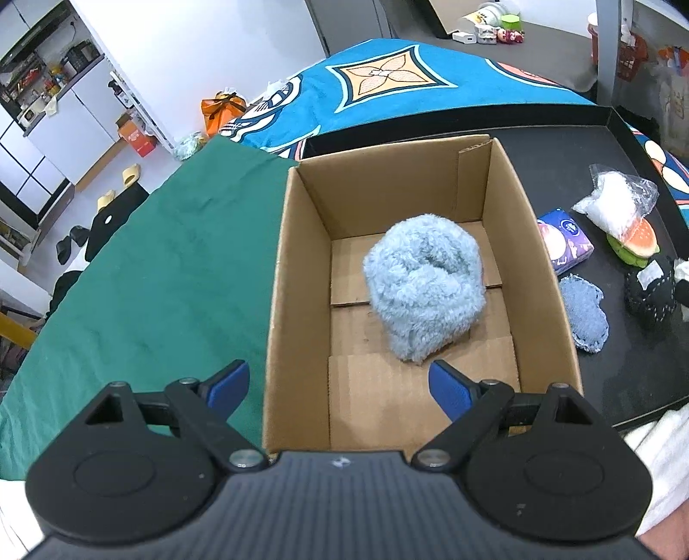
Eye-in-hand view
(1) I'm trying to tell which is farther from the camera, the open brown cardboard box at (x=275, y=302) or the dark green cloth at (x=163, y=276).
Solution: My answer is the dark green cloth.
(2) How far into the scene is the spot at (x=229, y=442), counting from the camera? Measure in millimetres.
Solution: I'd estimate 64 millimetres.
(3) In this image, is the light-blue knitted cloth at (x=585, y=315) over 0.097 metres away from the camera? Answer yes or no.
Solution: Yes.
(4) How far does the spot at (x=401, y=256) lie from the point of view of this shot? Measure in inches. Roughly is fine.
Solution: Close to 8 inches.
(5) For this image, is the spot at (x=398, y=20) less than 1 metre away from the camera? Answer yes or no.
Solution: Yes.
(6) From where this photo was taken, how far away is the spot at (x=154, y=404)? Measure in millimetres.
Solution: The camera is 80 millimetres from the spot at (x=154, y=404).
